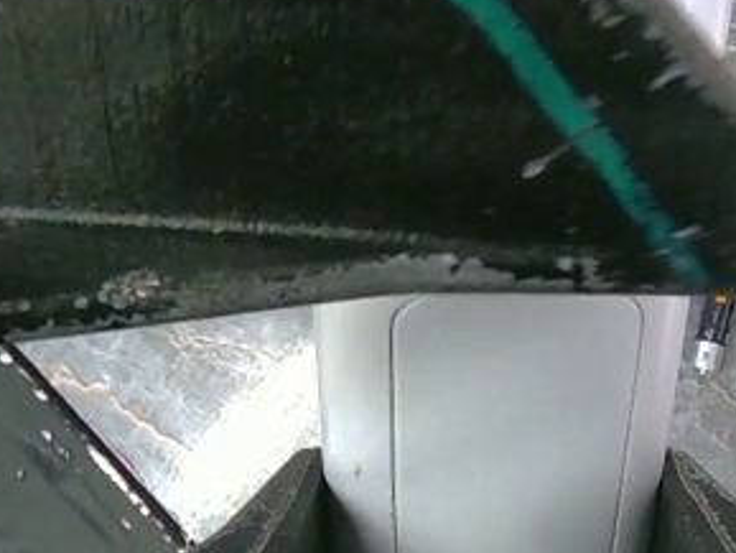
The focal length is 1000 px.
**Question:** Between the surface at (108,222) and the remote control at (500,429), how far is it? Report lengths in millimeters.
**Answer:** 56 millimeters.

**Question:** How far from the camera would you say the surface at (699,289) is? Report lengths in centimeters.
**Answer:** 7.5 centimeters.

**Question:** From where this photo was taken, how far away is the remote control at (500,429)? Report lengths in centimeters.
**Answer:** 11.3 centimeters.

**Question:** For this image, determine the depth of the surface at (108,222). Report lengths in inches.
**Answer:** 2.9 inches.

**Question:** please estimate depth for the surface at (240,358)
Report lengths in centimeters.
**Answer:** 34.7 centimeters.

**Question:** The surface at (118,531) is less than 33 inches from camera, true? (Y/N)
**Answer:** Y.

